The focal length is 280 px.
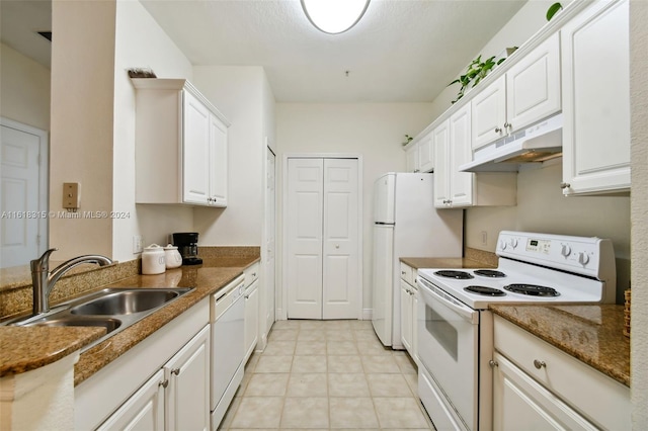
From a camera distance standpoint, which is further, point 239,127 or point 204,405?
point 239,127

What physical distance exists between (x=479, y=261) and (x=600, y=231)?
110cm

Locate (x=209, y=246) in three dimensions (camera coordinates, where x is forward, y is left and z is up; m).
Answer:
(2.70, 1.10, -0.30)

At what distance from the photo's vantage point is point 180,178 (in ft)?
6.25

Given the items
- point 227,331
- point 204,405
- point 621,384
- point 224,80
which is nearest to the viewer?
point 621,384

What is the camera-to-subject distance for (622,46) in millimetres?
985

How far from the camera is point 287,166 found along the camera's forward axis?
3.53 meters

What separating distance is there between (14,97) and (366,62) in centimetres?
288

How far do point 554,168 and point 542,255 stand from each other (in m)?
0.54

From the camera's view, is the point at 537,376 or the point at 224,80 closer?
the point at 537,376

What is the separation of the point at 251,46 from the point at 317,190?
5.58 feet

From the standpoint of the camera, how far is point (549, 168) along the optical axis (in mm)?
1737

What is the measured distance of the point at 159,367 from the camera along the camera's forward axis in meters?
1.05

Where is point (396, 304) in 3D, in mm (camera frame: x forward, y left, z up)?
(2682, -692, -847)

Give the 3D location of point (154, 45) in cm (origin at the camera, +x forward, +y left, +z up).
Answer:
(209, 126, 127)

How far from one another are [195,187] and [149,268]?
0.64 m

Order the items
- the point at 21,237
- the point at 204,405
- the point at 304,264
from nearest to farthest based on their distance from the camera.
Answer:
the point at 204,405, the point at 21,237, the point at 304,264

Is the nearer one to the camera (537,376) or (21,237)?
(537,376)

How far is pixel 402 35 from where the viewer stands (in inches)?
88.0

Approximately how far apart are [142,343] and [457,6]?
2596 mm

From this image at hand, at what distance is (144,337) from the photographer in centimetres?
92

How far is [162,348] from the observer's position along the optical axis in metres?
1.08

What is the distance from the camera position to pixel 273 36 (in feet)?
7.44
